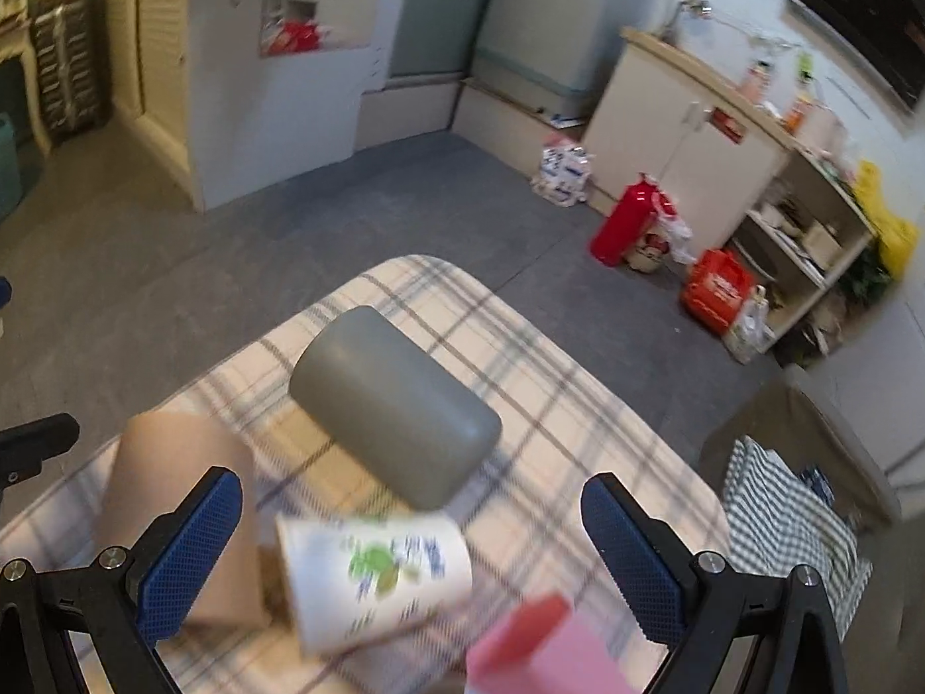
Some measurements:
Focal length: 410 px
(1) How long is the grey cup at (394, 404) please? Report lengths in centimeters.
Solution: Approximately 10.3 cm
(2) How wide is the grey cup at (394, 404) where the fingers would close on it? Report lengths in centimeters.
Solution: Approximately 6.7 cm
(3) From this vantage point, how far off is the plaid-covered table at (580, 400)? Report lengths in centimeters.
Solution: Approximately 29.8 cm
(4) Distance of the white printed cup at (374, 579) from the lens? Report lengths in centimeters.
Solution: Approximately 14.7 cm
